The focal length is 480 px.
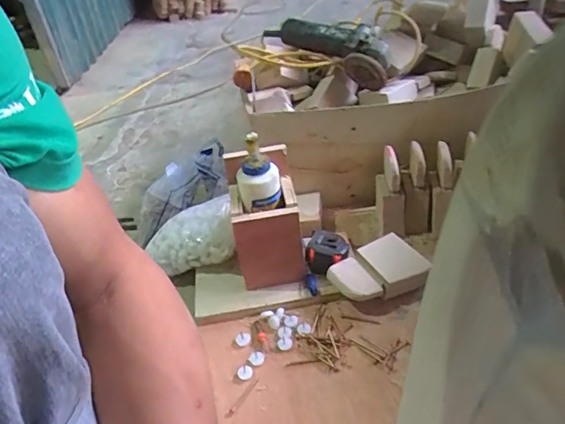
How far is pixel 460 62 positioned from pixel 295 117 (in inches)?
13.68

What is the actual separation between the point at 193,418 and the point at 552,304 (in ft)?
0.953

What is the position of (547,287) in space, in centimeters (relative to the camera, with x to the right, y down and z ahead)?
(4.5, 1.3, 8.1)

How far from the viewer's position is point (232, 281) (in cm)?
77.5

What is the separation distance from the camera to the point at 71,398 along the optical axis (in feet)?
0.900

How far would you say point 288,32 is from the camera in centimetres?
115.1

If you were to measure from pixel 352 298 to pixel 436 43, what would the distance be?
585 millimetres

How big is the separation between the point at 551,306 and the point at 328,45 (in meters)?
0.994

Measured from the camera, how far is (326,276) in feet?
2.360

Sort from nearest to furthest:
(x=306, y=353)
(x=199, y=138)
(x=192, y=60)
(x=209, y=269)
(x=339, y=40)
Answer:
(x=306, y=353) < (x=209, y=269) < (x=339, y=40) < (x=199, y=138) < (x=192, y=60)

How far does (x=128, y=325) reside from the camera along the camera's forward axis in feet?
1.079

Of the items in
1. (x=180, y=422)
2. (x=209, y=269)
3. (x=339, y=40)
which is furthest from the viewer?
(x=339, y=40)

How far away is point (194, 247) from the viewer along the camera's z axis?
77.4 cm

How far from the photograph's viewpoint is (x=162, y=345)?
329 millimetres

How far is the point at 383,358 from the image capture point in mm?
627

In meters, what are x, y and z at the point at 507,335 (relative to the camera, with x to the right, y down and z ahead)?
(0.046, 0.026, 0.098)

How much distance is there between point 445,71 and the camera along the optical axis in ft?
3.121

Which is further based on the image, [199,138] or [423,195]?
[199,138]

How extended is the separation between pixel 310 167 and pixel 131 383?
62.6cm

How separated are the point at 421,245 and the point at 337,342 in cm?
25.7

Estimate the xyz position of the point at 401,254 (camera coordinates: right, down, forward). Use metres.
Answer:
(0.181, 0.065, 0.721)

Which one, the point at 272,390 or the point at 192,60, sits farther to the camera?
the point at 192,60
